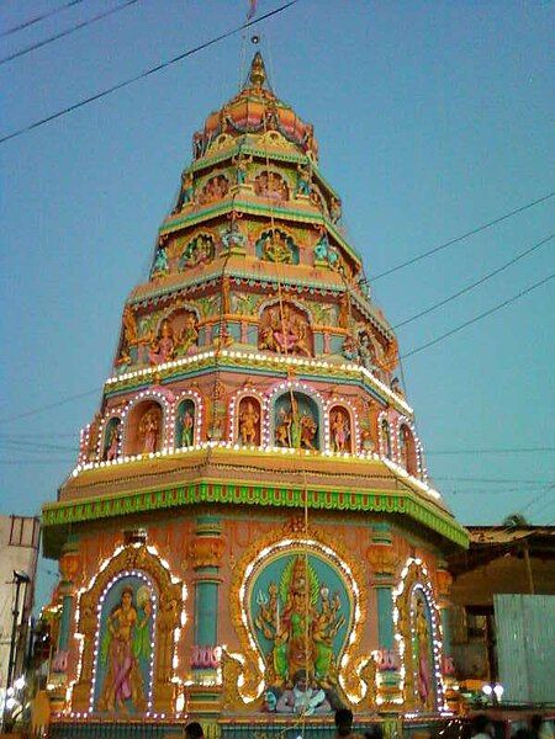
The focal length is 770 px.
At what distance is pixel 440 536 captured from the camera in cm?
1822

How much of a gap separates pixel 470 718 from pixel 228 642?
4.92m

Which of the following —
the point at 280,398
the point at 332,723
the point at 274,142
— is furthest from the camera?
the point at 274,142

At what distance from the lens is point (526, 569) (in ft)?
89.5

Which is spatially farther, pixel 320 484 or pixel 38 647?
pixel 38 647

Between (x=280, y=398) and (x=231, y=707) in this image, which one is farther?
(x=280, y=398)

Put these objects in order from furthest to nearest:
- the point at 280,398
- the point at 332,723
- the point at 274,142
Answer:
the point at 274,142 > the point at 280,398 > the point at 332,723

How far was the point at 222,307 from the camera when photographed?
19.3 metres

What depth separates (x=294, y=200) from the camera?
2253cm

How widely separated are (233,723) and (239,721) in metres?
0.12

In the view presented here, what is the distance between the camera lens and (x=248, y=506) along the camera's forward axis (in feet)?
52.4

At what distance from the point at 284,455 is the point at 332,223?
8990 mm

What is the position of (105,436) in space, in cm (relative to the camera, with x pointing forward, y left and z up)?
(1911, 429, -167)

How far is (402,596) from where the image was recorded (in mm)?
16266

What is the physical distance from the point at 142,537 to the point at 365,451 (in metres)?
5.32

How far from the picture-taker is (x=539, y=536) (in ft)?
81.6

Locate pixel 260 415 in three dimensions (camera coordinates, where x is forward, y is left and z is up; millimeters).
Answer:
(17625, 383, -1063)

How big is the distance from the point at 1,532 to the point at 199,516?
26.4m

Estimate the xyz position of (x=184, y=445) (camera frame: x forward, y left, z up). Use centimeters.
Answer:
(1750, 212, -173)

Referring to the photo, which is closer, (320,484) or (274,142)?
(320,484)

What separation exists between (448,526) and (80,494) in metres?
8.55

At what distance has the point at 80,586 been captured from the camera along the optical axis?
16656 millimetres

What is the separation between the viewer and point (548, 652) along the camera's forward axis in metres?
16.1
